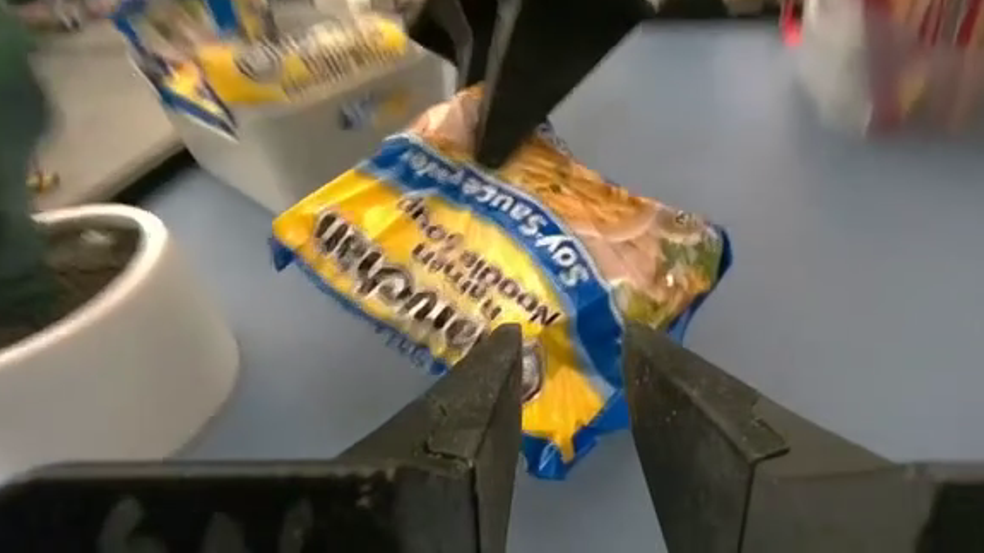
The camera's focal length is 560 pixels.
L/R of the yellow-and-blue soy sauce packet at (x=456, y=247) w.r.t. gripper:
left
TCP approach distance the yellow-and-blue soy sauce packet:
6.9 cm
